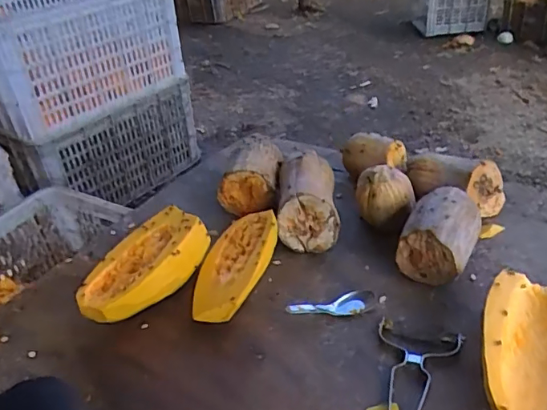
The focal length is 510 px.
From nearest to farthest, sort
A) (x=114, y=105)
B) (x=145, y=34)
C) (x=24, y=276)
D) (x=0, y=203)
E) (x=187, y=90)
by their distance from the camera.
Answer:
(x=24, y=276) → (x=0, y=203) → (x=114, y=105) → (x=187, y=90) → (x=145, y=34)

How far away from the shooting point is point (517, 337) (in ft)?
1.94

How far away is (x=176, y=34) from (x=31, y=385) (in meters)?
1.83

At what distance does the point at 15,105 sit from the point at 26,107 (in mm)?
35

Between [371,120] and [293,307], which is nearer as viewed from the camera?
[293,307]

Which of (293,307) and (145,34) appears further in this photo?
(145,34)

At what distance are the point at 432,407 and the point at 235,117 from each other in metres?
2.34

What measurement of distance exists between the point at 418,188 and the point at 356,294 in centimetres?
28.6

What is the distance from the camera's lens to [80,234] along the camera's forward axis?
46.44 inches

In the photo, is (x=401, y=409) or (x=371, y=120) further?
(x=371, y=120)

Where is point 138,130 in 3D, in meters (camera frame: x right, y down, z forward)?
(-0.473, -0.262, 1.799)

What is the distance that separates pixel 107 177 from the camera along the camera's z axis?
1704mm

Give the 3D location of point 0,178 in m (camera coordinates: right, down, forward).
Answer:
(-0.679, -0.067, 1.280)

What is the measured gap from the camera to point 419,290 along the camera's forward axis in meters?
0.72

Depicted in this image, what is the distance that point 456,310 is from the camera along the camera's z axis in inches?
26.47

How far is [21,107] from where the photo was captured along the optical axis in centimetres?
140.4

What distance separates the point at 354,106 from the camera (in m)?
2.49

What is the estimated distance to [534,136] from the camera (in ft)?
6.06

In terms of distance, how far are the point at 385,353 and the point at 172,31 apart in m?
1.79

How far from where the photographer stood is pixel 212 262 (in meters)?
0.77

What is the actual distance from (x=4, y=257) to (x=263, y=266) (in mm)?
680

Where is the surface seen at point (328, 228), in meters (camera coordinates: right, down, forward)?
(0.086, 0.037, 0.801)

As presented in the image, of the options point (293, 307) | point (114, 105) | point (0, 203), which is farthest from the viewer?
point (114, 105)
